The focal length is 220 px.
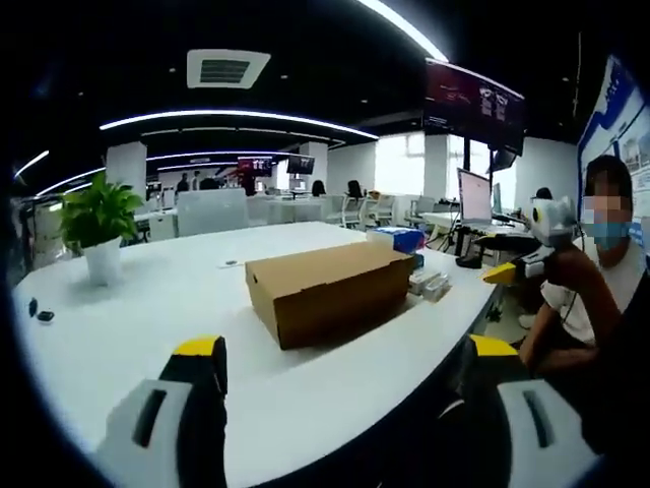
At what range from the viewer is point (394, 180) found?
5344 millimetres

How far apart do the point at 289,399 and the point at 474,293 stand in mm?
475

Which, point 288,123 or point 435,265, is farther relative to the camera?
point 288,123

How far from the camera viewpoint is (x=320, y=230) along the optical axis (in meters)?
1.145

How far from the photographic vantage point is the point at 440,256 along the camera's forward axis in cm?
74.4

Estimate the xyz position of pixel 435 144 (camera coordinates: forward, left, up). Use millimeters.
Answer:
(4366, -2290, 2431)

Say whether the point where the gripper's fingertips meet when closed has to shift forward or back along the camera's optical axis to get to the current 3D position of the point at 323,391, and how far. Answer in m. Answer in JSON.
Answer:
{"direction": "forward", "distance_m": 0.090}

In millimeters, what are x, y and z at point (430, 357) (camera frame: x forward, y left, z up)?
(267, -134, -164)

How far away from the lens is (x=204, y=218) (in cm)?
112.3

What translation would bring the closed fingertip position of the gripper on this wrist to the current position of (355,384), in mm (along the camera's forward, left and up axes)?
(102, -23, -121)

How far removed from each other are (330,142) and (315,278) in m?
6.398

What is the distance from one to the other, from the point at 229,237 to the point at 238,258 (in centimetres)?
34.3

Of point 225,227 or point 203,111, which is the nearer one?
point 225,227

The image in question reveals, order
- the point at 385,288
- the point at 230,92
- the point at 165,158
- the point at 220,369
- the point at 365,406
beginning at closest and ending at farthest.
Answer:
the point at 220,369 < the point at 365,406 < the point at 385,288 < the point at 230,92 < the point at 165,158

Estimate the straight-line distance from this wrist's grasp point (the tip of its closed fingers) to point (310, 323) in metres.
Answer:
0.200

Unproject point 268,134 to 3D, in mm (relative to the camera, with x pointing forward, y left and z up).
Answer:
(5265, 2017, 3168)

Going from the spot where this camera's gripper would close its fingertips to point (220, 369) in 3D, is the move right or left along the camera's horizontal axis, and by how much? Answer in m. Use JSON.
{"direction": "left", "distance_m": 0.053}

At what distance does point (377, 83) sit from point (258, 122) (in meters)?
3.047

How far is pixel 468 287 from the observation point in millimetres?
492

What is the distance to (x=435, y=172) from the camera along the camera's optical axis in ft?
14.844

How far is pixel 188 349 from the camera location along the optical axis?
2.92 inches

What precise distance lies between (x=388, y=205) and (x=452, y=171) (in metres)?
1.766

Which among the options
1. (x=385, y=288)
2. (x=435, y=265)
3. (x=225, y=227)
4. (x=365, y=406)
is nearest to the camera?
(x=365, y=406)

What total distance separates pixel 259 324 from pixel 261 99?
4.133 m

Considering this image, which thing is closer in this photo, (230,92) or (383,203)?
(230,92)

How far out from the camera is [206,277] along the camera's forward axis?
1.639 feet

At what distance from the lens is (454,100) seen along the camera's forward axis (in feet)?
2.226
